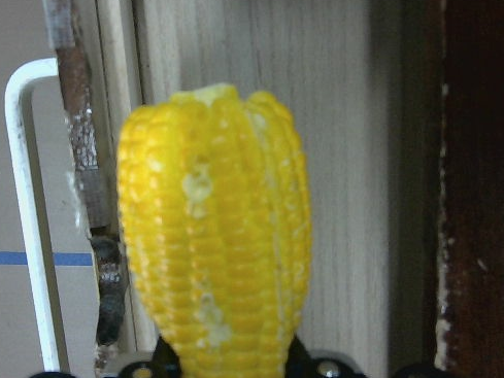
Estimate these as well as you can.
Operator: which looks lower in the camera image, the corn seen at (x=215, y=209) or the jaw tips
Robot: The jaw tips are lower in the camera image.
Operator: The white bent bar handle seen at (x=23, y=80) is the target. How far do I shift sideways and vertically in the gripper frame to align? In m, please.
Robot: Move 0.079 m left and 0.085 m up.
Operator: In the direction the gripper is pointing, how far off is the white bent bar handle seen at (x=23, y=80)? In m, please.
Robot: Roughly 0.045 m.
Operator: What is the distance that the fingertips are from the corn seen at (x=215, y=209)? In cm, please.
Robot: I'd put it at 7.0 cm.
